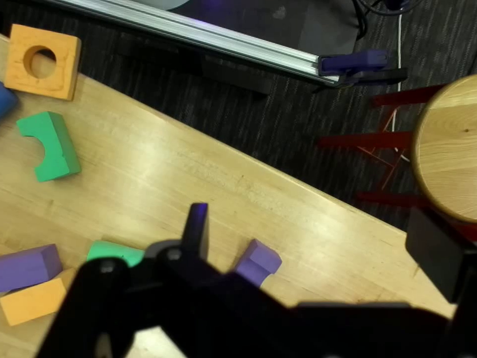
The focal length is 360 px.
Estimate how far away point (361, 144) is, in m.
1.137
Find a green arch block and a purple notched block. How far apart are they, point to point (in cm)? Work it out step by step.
Green arch block: pixel (55, 146), depth ≈ 41.8 cm
Purple notched block: pixel (257, 261), depth ≈ 44.1 cm
Offset across the image ≈ 27.0 cm
Depth offset = 44.1 - 41.8 = 2.3 cm
Distance = sqrt(offset across the image^2 + depth offset^2) = sqrt(27.0^2 + 2.3^2) = 27.1 cm
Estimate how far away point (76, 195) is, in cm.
46.3
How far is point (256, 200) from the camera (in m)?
0.477
